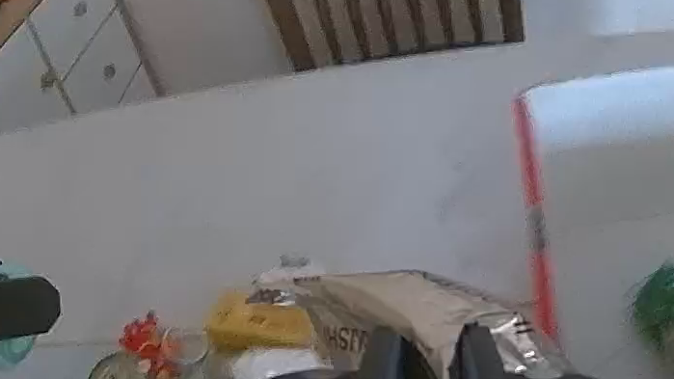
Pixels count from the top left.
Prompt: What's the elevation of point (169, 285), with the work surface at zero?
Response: 0.0 centimeters

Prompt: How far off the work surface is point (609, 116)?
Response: 8.5 centimeters

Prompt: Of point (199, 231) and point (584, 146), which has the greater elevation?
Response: point (584, 146)

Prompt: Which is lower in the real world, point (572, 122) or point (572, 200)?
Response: point (572, 200)

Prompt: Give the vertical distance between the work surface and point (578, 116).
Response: 8.8 centimeters

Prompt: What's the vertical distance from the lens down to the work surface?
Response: 33.0 centimeters

